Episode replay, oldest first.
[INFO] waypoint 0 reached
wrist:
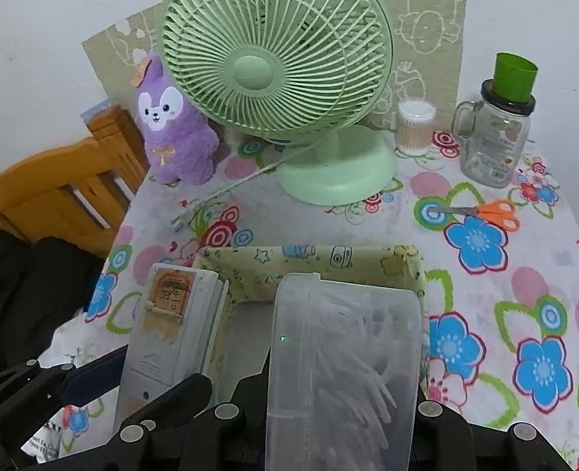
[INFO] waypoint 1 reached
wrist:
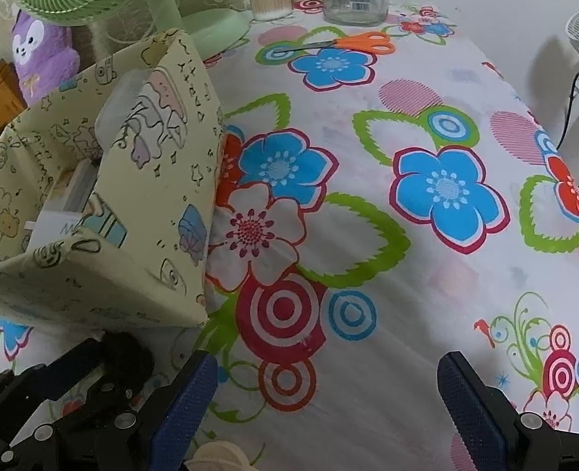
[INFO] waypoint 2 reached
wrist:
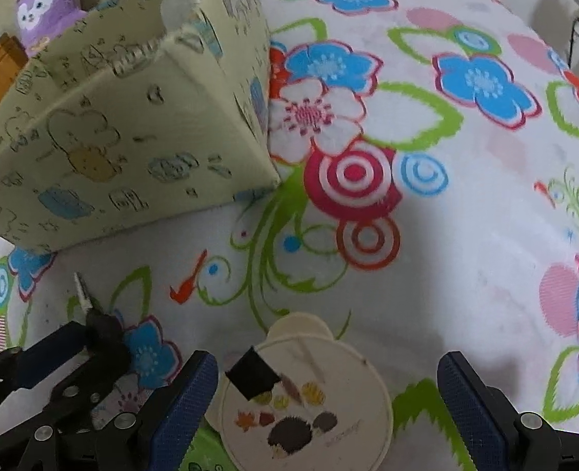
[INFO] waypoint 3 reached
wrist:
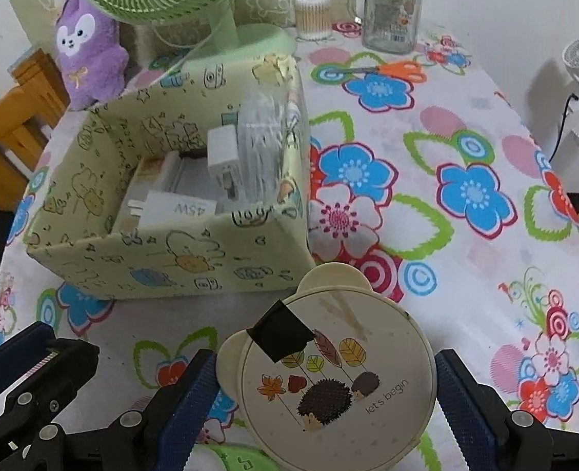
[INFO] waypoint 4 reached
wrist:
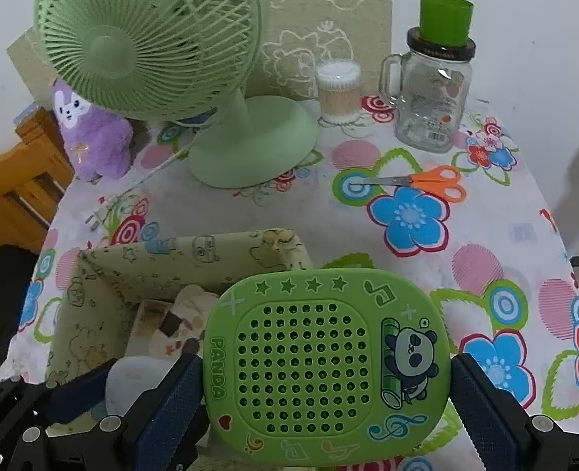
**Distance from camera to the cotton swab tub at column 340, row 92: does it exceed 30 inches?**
no

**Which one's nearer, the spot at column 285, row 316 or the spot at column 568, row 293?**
the spot at column 285, row 316

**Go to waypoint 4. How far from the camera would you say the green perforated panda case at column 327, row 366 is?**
4.0 inches

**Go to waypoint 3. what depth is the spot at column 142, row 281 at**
7.9 inches

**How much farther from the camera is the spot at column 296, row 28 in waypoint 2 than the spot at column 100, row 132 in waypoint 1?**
3.9 inches

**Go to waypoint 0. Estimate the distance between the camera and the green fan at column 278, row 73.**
9.1 inches

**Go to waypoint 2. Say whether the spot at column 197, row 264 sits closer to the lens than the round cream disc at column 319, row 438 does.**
no

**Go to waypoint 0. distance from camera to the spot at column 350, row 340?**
2.8 inches

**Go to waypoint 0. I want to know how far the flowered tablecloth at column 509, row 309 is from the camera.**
10.7 inches

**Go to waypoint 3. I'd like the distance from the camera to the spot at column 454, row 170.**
10.4 inches

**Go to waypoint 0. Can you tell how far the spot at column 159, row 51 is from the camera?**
10.1 inches

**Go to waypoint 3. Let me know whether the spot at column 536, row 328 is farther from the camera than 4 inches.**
yes

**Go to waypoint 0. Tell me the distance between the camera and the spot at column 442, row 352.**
10.5 inches

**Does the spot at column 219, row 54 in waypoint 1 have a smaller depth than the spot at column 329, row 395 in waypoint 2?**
no

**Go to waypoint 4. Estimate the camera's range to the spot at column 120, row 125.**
15.6 inches

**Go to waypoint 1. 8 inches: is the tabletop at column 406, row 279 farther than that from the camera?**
no

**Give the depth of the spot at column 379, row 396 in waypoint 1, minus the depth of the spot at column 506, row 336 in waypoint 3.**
-2.0 inches

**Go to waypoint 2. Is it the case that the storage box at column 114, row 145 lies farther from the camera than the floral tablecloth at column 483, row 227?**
no

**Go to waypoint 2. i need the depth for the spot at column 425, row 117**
6.6 inches

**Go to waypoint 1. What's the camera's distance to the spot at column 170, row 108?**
5.5 inches

